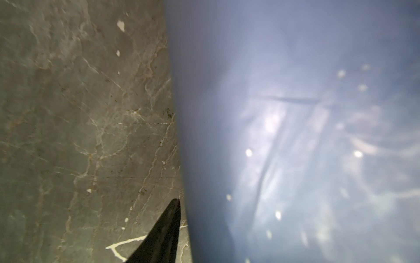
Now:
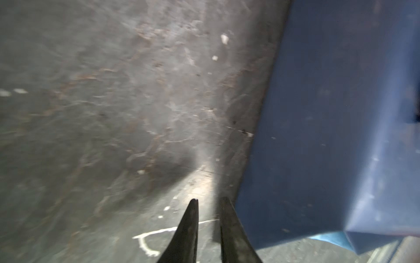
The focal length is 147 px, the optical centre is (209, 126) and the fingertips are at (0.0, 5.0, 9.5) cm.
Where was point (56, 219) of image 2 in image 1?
[42, 237]
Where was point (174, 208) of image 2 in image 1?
[134, 219]
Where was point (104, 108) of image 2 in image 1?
[38, 144]
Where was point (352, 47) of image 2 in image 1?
out of view
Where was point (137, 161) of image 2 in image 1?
[82, 181]
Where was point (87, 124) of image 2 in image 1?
[32, 160]
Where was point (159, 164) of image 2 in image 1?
[103, 180]
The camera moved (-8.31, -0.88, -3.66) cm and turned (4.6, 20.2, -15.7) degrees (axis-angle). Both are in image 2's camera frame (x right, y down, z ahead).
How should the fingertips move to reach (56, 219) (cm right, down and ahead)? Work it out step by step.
Match in image 1: (42, 237)
Lens distortion: small
Without the rotation = (42, 237) rotated by (-4.6, -20.2, 15.7) degrees = (-284, 264)
Parallax in x = -284 - 56 = -340 px
Pixels from centre = -284 - 209 = -493 px
Depth = (focal length · move right - pixels from centre · move ahead) / parallax = (147 · (-8.31) - (-493) · (-3.66)) / (-340) = (-1221.57 - 1804.38) / (-340) = -3025.95 / (-340) = 8.9 cm
Right of the camera ≈ -9.3 cm
Down from the camera ≈ 5.3 cm
From the fingertips = (right, down, depth) - fingertips = (-9.3, 5.3, 8.9) - (0.0, 5.0, 9.5) = (-9.3, 0.3, -0.6) cm
Is that point where the fingertips would close? no
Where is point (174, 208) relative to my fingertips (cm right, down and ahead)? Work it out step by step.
Match in image 1: (134, 219)
Lens distortion: small
Without the rotation = (134, 219) rotated by (-4.6, -20.2, 15.7) degrees = (2, 232)
Parallax in x = 2 - 174 = -172 px
Pixels from centre = 2 - 209 = -207 px
Depth = (focal length · move right - pixels from centre · move ahead) / parallax = (147 · (-8.31) - (-207) · (-3.66)) / (-172) = (-1221.57 - 757.62) / (-172) = -1979.19 / (-172) = 11.5 cm
Right of the camera ≈ -2.8 cm
Down from the camera ≈ 6.1 cm
From the fingertips = (right, down, depth) - fingertips = (-2.8, 6.1, 11.5) - (0.0, 5.0, 9.5) = (-2.8, 1.1, 2.0) cm
Is that point where the fingertips would close? maybe
